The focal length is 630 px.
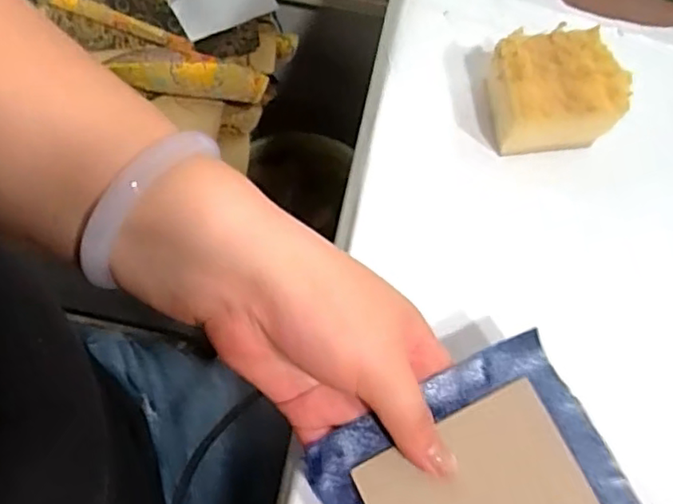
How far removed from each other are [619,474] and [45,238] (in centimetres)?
28.4

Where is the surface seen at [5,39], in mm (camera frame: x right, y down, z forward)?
(-141, -91, 271)

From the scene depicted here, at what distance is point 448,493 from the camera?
0.291 m

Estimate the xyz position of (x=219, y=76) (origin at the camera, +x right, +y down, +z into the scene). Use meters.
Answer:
(-0.140, -0.210, 0.756)

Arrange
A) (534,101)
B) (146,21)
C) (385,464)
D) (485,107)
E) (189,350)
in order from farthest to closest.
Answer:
(146,21) → (189,350) → (485,107) → (534,101) → (385,464)

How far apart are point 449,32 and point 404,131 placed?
7.9 centimetres

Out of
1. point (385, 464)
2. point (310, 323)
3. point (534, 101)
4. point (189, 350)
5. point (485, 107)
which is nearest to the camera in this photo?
point (310, 323)

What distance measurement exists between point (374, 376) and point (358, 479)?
2.40 inches

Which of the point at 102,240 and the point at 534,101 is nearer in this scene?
the point at 102,240

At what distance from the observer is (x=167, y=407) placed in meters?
0.475

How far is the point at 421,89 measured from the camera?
395 millimetres

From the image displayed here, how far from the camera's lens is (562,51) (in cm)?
35.6

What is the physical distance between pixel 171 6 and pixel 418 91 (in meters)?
0.452

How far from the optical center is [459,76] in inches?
15.75

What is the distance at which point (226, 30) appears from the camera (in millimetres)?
778

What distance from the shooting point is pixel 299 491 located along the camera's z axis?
31.3 cm

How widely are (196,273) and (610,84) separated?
0.810 feet

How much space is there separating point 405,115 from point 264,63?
1.421ft

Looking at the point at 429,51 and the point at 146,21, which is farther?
the point at 146,21

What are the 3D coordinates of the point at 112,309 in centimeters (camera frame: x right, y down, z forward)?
(-18.2, 4.6, 51.5)

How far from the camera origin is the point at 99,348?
1.670ft

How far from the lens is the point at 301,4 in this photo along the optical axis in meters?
0.838

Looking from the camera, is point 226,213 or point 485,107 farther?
point 485,107
